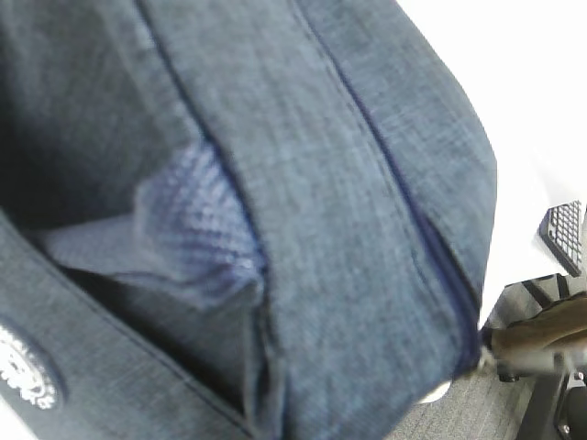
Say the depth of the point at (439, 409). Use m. 1.108 m
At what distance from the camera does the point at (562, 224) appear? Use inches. 30.6 in
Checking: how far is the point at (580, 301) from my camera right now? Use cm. 109.9 cm
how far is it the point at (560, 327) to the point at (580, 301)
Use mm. 87 mm
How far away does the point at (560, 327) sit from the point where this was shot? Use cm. 107.5 cm
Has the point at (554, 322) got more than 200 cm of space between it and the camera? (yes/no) no
